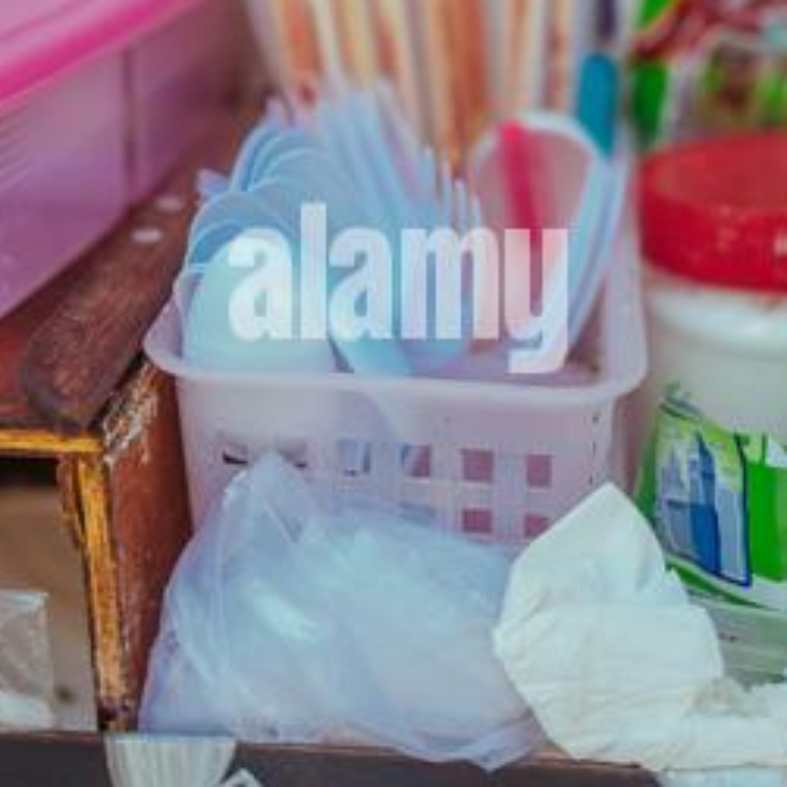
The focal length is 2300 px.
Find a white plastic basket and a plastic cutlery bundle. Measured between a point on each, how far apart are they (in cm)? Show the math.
White plastic basket: at (431, 427), depth ≈ 87.1 cm
Plastic cutlery bundle: at (377, 224), depth ≈ 91.7 cm
Offset across the image ≈ 8.2 cm
Depth offset = 91.7 - 87.1 = 4.6 cm
Distance = √(offset across the image² + depth offset²) = √(8.2² + 4.6²) = 9.4 cm
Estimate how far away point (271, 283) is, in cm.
86.4
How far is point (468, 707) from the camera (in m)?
0.849
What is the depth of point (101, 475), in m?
0.837
